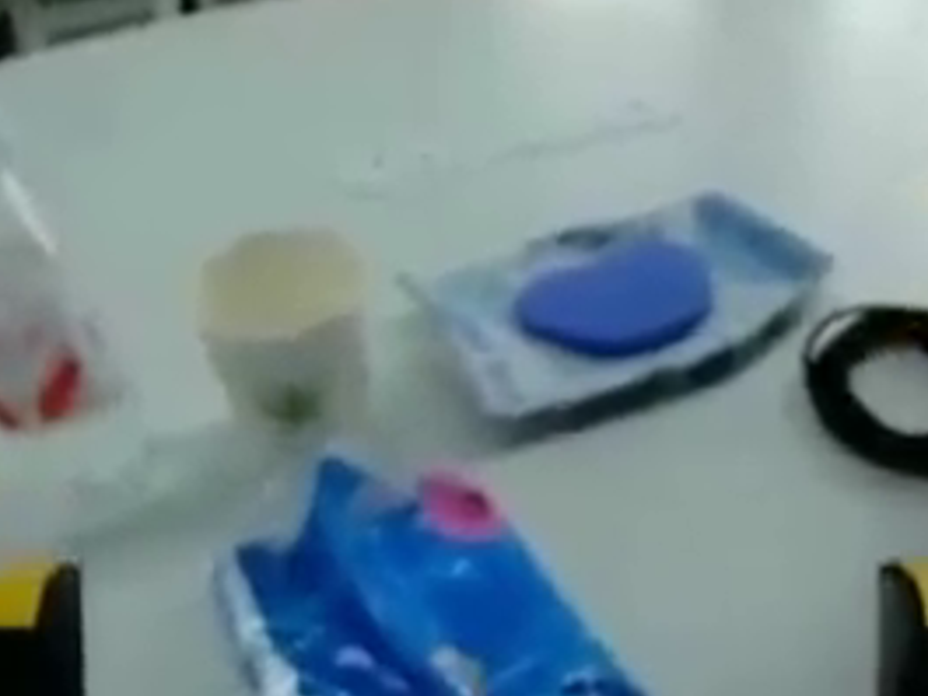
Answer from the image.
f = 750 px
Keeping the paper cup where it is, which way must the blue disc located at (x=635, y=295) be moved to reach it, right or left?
left

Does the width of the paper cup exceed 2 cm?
Yes.

